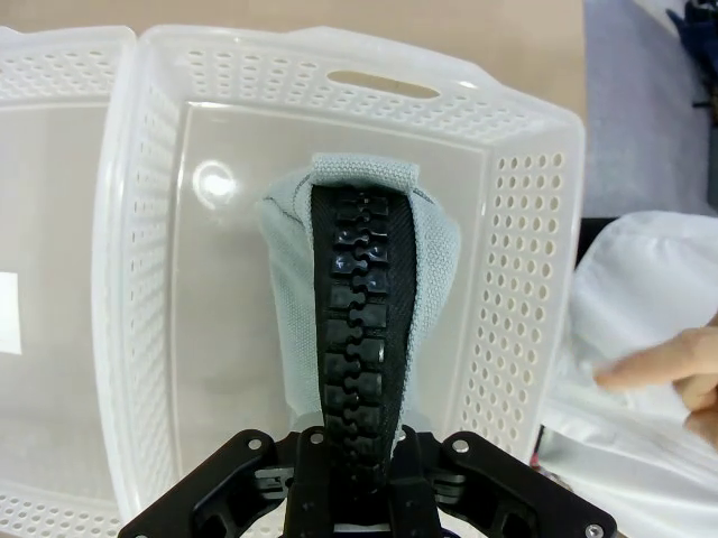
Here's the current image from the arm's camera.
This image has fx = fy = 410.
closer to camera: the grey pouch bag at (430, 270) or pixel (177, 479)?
The grey pouch bag at (430, 270) is nearer.

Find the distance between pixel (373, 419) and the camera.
8.6 cm.

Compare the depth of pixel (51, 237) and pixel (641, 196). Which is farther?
Pixel (641, 196) is deeper.

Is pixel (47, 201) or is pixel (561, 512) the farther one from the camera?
Farther: pixel (47, 201)

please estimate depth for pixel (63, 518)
It's about 18.4 cm away.

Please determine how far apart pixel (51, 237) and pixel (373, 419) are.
They're about 20.8 cm apart.

